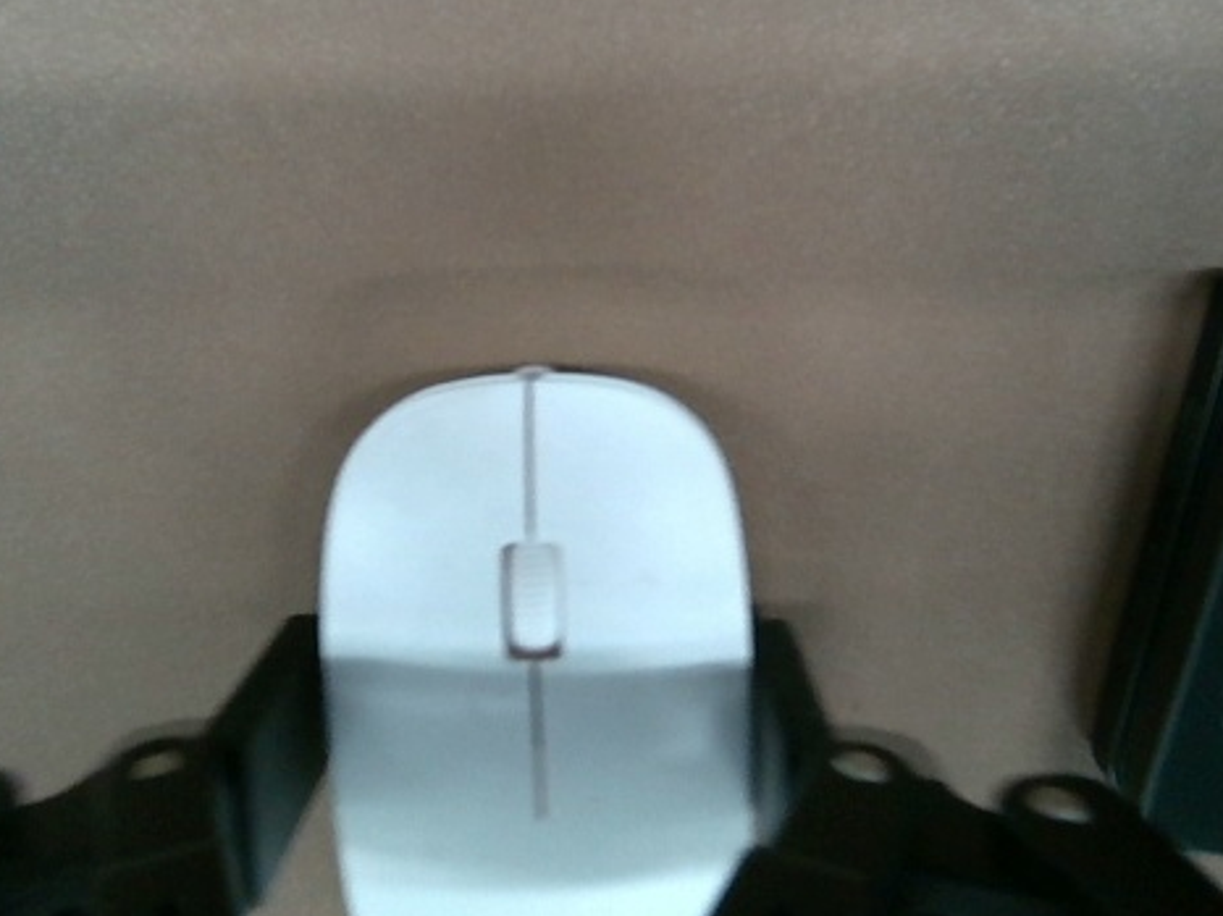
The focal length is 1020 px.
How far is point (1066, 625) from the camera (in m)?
0.15
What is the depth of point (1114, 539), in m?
0.15
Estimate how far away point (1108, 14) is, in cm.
13.0
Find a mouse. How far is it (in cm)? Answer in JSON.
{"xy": [536, 578], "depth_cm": 13.4}
